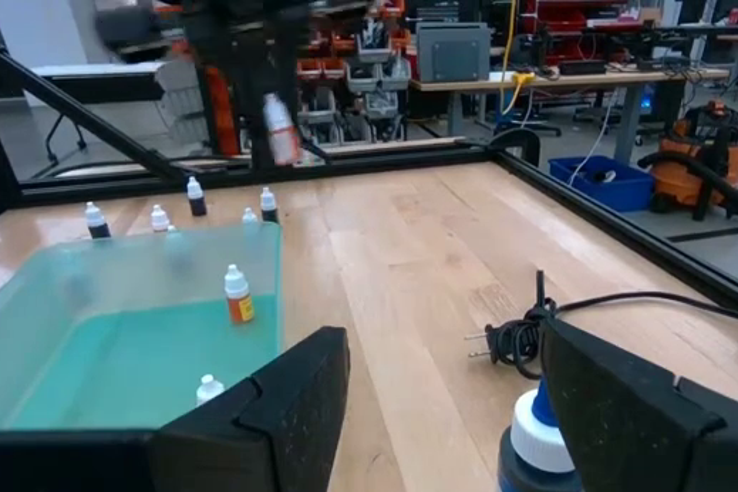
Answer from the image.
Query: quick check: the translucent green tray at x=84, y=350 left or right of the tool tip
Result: It's left for the translucent green tray at x=84, y=350.
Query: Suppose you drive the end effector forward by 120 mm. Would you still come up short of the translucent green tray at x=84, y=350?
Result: yep
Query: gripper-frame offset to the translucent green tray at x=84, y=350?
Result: The gripper should go 264 mm to the left, 140 mm down and 218 mm forward.
